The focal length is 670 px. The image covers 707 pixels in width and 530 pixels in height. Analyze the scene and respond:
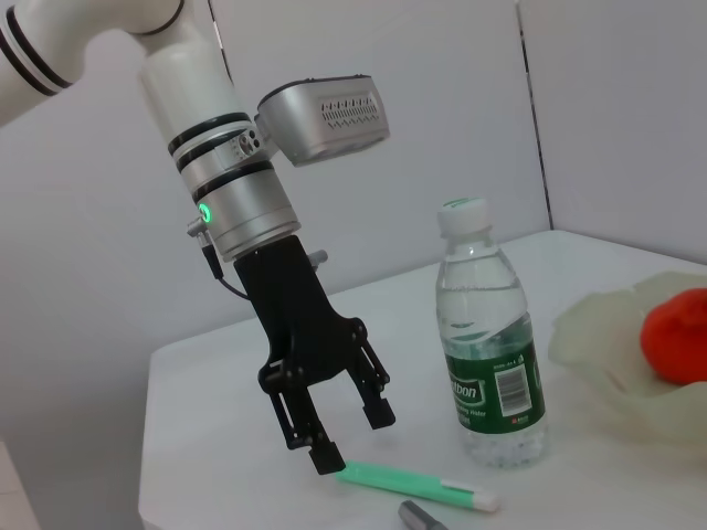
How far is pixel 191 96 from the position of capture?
41.2 cm

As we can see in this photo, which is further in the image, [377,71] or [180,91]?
[377,71]

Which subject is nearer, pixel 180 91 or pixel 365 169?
pixel 180 91

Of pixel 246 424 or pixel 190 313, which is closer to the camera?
pixel 246 424

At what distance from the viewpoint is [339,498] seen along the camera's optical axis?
0.457 metres

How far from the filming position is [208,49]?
0.427 meters

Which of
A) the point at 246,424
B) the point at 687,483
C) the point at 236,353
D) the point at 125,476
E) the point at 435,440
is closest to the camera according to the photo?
the point at 687,483

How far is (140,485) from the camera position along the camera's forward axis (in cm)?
53.8

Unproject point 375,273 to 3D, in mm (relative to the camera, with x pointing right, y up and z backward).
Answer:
(20, -10, -950)

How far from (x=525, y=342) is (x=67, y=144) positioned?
0.620 meters

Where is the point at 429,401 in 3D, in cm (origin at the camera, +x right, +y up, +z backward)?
(5.7, -11.3, -56.1)

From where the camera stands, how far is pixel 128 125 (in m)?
0.817

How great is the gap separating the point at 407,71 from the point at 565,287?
36.4cm

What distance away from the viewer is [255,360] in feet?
2.432

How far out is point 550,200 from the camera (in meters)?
0.986

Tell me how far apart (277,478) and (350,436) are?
0.224 ft

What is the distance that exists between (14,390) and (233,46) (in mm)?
507

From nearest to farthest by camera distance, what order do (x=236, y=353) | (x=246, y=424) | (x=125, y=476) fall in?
(x=246, y=424) < (x=236, y=353) < (x=125, y=476)

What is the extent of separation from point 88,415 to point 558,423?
0.633m

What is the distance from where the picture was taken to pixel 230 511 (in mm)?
471

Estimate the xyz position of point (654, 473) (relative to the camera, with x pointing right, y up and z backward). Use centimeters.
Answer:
(17.8, -12.6, -41.0)

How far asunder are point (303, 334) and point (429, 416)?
167 millimetres

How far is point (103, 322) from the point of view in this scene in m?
0.852
